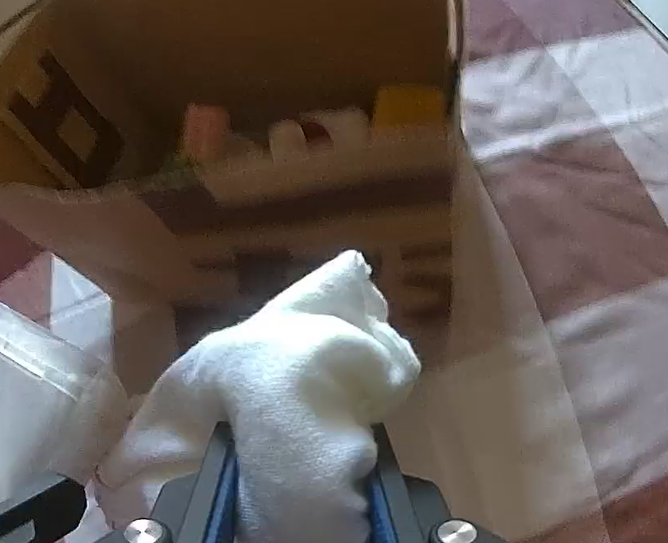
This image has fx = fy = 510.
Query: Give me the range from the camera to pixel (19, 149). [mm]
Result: The depth is 234 mm.
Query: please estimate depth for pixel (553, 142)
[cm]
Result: Somewhere near 31.1 cm.
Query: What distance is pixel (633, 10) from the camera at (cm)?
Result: About 132.9 cm.
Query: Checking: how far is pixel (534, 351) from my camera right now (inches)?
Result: About 10.2 in.
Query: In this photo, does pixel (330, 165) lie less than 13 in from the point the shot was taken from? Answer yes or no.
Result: Yes.
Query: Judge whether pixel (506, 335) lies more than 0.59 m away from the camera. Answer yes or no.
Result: No.
